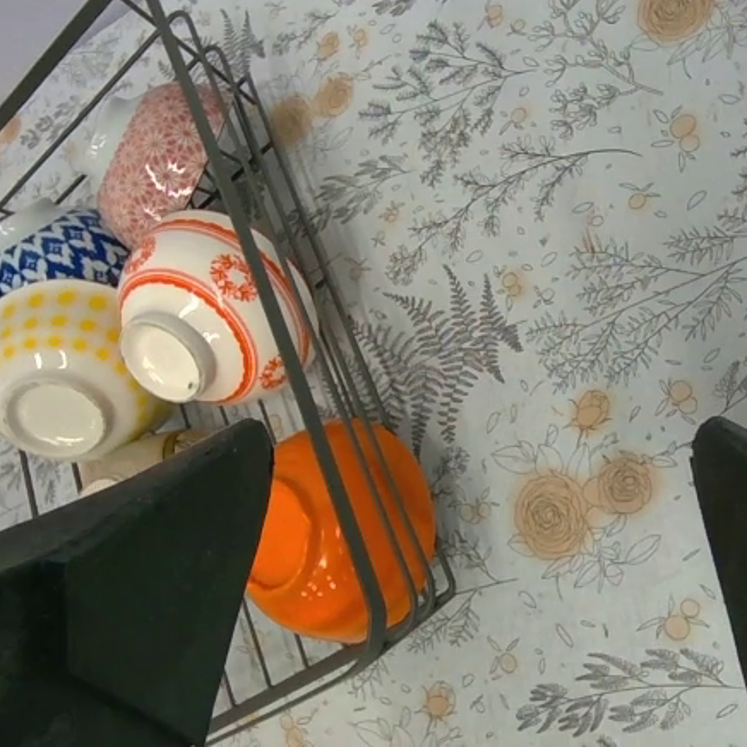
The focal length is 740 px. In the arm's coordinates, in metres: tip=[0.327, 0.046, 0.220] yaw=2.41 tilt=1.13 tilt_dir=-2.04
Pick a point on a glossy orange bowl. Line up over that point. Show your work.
Glossy orange bowl: pixel (304, 588)
Where the gripper would land: (720, 459)
Gap right in the image: about -0.174 m
Gap up in the image: about -0.058 m
Image right, in the arm's axes = (cos(yaw), sin(yaw)) = (cos(2.41), sin(2.41)) = (-0.744, 0.668)
Image up, in the arm's axes = (-sin(yaw), cos(yaw)) = (-0.668, -0.744)
Move = gap right * image right + gap up * image up = -0.174 * (-0.744, 0.668) + (-0.058) * (-0.668, -0.744) = (0.168, -0.073) m
New position = tip + move = (0.327, 0.046) + (0.168, -0.073) = (0.495, -0.027) m
Distance to move = sqrt(0.168^2 + (-0.073)^2) = 0.183 m
Lined up already (within 0.02 m)? 0.183 >= 0.02, so no
